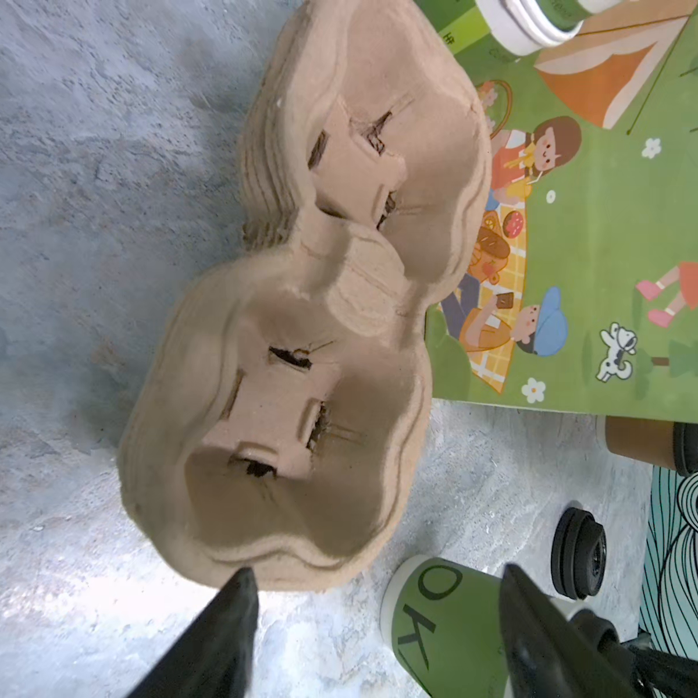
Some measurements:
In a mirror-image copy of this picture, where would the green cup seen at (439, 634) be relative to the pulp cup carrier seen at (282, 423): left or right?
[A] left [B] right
A
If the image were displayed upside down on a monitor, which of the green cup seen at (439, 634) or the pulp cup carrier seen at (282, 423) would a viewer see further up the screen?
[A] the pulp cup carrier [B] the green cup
B
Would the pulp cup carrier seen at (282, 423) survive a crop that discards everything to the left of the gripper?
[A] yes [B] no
B
